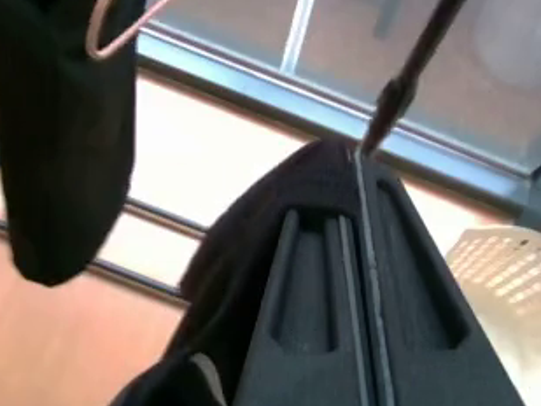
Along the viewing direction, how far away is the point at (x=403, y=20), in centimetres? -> That's 124.9 cm.
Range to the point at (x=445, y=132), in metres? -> Around 1.431 m.
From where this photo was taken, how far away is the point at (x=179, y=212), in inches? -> About 50.6 in.
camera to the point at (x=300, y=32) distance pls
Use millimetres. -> 1348 mm from the camera.
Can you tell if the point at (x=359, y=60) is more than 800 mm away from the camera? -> yes
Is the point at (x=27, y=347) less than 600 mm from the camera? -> no
